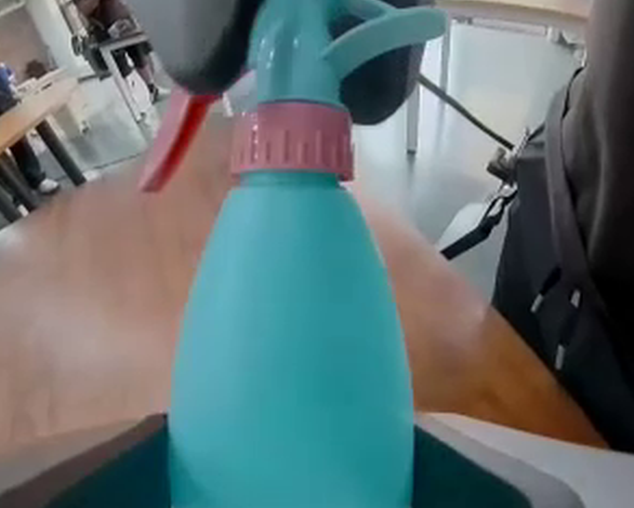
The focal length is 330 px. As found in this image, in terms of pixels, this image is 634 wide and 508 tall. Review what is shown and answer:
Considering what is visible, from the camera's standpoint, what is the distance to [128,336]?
0.860ft

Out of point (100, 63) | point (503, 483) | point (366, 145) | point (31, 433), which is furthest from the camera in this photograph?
point (100, 63)

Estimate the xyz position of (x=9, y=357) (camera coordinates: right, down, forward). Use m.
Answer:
(-0.329, 0.113, 0.258)

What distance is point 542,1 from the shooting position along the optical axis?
37.11 inches

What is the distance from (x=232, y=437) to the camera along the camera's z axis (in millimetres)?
76

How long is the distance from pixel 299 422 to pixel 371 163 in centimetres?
175.9

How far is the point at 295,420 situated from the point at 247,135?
0.078 metres

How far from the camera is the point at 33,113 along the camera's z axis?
3.353 feet

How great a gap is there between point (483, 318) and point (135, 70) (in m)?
3.335

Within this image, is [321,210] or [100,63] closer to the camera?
[321,210]

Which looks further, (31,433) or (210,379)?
(31,433)

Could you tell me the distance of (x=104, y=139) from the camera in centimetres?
244.4

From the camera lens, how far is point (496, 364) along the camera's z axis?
213mm

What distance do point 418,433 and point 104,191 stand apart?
1.704 feet

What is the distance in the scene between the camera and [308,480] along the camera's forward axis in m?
0.074

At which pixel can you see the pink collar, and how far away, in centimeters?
(293, 141), 8.5 centimeters

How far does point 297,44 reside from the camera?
3.19 inches

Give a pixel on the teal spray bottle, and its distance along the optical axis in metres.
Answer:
[293, 366], 0.079 metres

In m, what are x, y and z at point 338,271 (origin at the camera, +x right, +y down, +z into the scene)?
(0.006, 0.005, 0.086)
